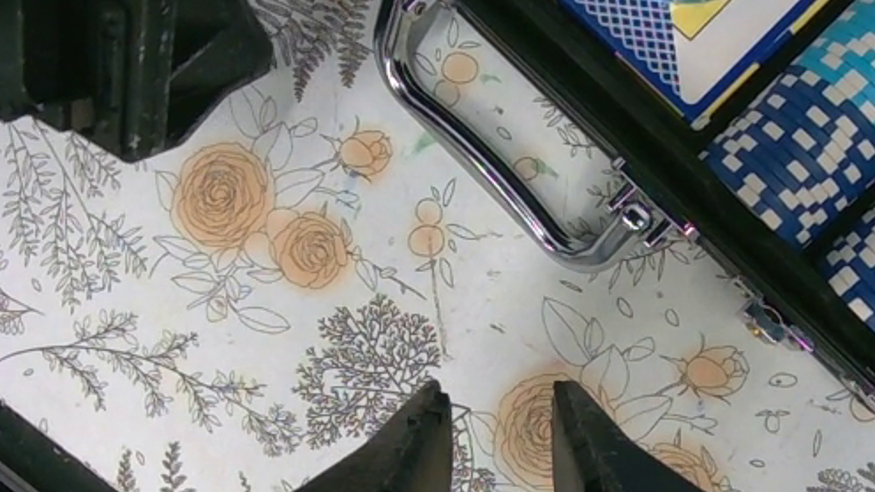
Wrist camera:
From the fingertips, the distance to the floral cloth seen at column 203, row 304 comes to 171 mm.
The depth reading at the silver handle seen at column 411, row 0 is 235 mm.
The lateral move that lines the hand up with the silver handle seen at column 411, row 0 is 28 mm to the left.
